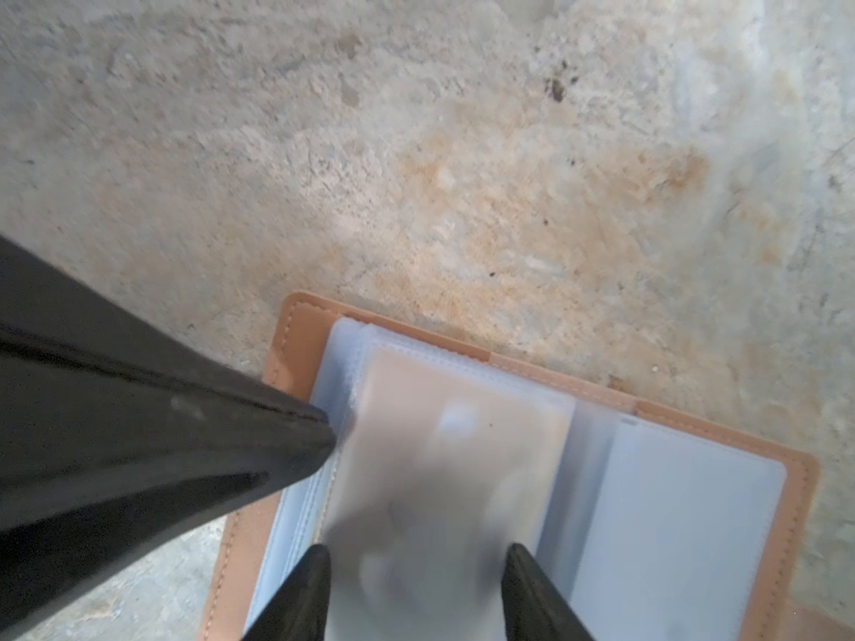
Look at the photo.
Operator: How distant is the wallet at (734, 531) from the gripper fingertips? In centimetres, please. Tell me briefly.
Robot: The wallet at (734, 531) sits 9.9 cm from the gripper's fingertips.
